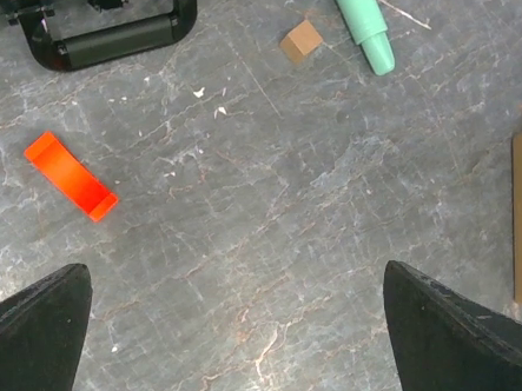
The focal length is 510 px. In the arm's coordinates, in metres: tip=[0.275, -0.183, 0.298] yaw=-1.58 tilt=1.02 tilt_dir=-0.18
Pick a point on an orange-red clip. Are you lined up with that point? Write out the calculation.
Orange-red clip: at (47, 154)
Spot straight below the gripper: (146, 272)
Error right in the picture: about -0.079 m
Error up in the picture: about 0.090 m
Picture right, in the arm's axes = (cos(yaw), sin(yaw)) = (cos(-1.58), sin(-1.58)) = (-0.009, -1.000)
Picture up, in the arm's axes = (-sin(yaw), cos(yaw)) = (1.000, -0.009)
Move = error right * picture right + error up * picture up = -0.079 * (-0.009, -1.000) + 0.090 * (1.000, -0.009) = (0.091, 0.078) m
Target = tip + move = (0.275, -0.183) + (0.091, 0.078) = (0.366, -0.105) m
Distance to move = sqrt(0.091^2 + 0.078^2) = 0.120 m
Lined up (within 0.02 m)? 0.120 >= 0.02, so no
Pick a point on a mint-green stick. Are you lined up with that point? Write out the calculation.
Mint-green stick: at (374, 28)
Spot straight below the gripper: (146, 272)
Error right in the picture: about 0.199 m
Error up in the picture: about 0.222 m
Picture right, in the arm's axes = (cos(yaw), sin(yaw)) = (cos(-1.58), sin(-1.58)) = (-0.009, -1.000)
Picture up, in the arm's axes = (-sin(yaw), cos(yaw)) = (1.000, -0.009)
Move = error right * picture right + error up * picture up = 0.199 * (-0.009, -1.000) + 0.222 * (1.000, -0.009) = (0.220, -0.201) m
Target = tip + move = (0.275, -0.183) + (0.220, -0.201) = (0.495, -0.384) m
Distance to move = sqrt(0.220^2 + (-0.201)^2) = 0.298 m
Lined up (within 0.02 m)? 0.298 >= 0.02, so no
